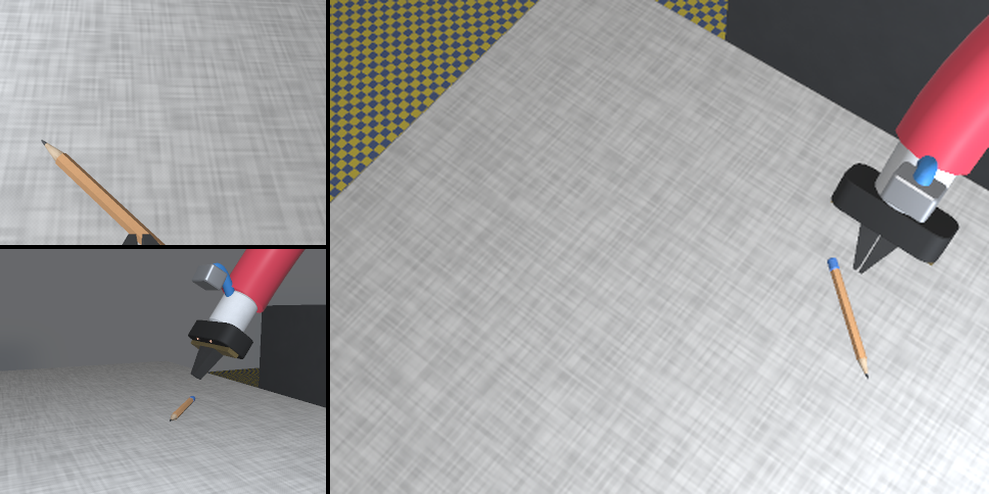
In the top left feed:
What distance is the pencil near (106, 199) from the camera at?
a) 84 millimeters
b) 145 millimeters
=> b
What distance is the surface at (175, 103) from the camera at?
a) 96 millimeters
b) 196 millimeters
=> b
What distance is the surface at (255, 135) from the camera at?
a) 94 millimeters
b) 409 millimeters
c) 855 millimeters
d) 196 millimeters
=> d
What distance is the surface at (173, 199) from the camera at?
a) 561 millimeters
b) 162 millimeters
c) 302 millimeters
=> b
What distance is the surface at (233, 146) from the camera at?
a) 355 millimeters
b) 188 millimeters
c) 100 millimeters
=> b
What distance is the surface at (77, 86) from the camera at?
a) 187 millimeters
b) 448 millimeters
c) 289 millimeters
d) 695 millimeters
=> a
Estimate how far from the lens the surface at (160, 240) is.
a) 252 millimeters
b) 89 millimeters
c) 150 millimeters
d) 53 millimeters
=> c
